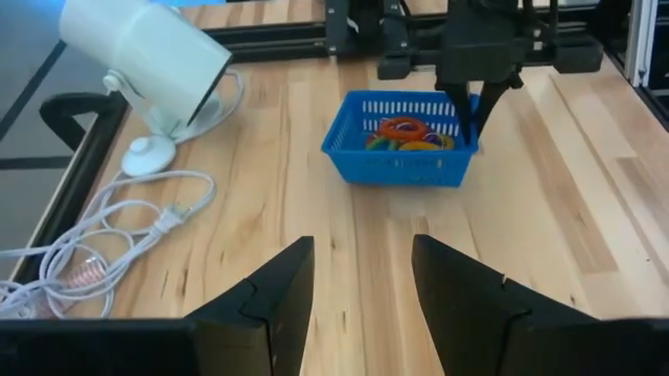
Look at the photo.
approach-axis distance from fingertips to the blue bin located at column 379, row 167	24.6 centimeters
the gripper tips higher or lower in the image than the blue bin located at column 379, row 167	lower
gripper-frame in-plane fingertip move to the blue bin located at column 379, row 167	right: 3.4 centimeters; down: 4.3 centimeters
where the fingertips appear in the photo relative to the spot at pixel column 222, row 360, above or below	above
